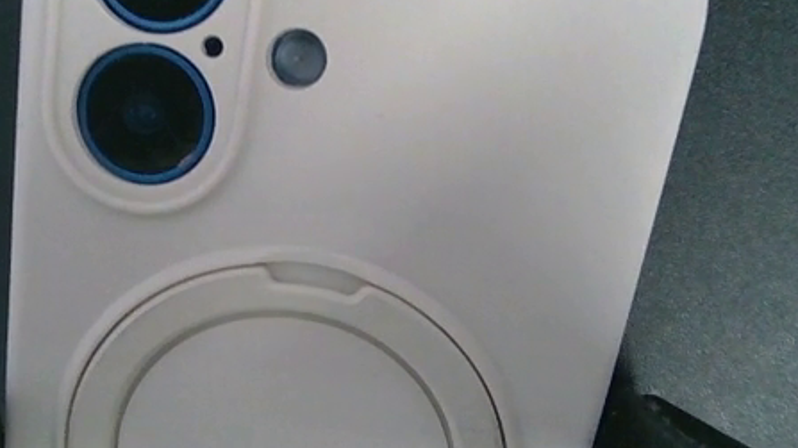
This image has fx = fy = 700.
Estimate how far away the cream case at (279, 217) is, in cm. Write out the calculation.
Actual span ≈ 7.5 cm
Edges: (13, 204), (648, 236)
Span in pixels = √((648 − 13)² + (236 − 204)²) = 636 px
Distance from the camera = focal length × actual span / span in pixels = 700 × 7.5 / 636 = 8.3 cm
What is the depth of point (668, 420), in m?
0.081
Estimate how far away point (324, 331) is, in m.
0.085
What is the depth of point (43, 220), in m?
0.084
